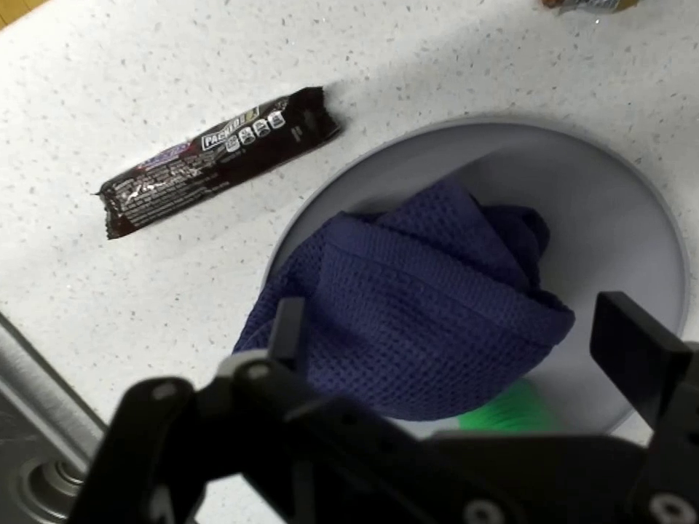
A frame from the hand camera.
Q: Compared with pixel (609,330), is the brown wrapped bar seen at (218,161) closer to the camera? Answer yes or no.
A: No
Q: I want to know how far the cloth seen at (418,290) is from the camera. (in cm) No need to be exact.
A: 25 centimeters or so.
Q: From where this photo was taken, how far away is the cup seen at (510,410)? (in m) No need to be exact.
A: 0.34 meters or so.
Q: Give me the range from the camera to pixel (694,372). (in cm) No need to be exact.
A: Somewhere near 11 centimeters.
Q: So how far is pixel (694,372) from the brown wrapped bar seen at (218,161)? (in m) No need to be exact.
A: My estimate is 0.22 meters.
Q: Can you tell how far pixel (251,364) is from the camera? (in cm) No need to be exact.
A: Roughly 12 centimeters.
